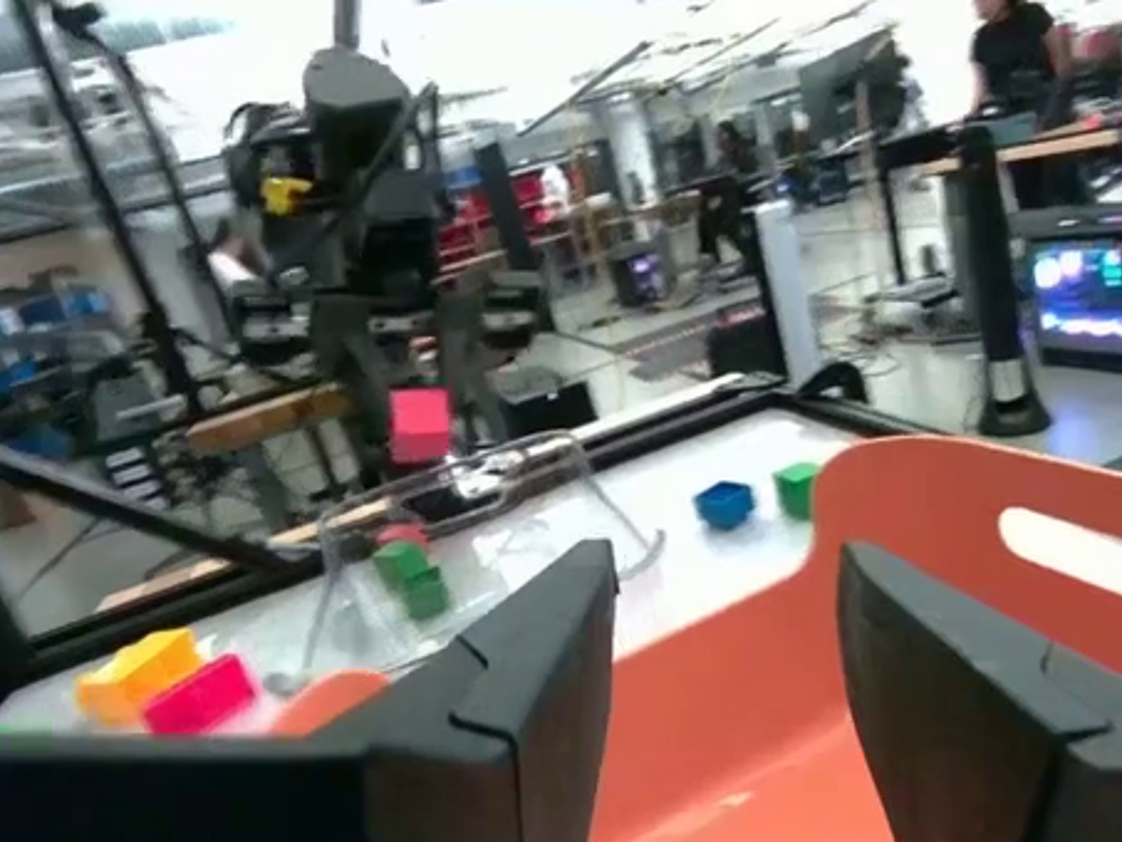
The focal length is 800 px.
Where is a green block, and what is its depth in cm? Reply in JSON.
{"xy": [791, 479], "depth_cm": 56.5}
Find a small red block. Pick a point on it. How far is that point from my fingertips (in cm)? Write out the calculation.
Where the fingertips would meet: pixel (728, 585), depth ≈ 10.9 cm
Small red block: pixel (417, 407), depth ≈ 44.0 cm
Forward = object depth − fingertip depth = 44.0 − 10.9 = 33.1 cm
Right of the fingertips ≈ -13.9 cm
Down from the fingertips ≈ -4.1 cm
Distance = √(forward² + right² + down²) = √(33.1² + (-13.9)² + (-4.1)²) = 36.1 cm
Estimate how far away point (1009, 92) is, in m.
3.208
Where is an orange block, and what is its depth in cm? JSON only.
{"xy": [154, 664], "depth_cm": 56.1}
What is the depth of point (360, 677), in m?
0.271
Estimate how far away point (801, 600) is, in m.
0.340
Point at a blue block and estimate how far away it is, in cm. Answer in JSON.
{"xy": [726, 503], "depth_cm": 57.9}
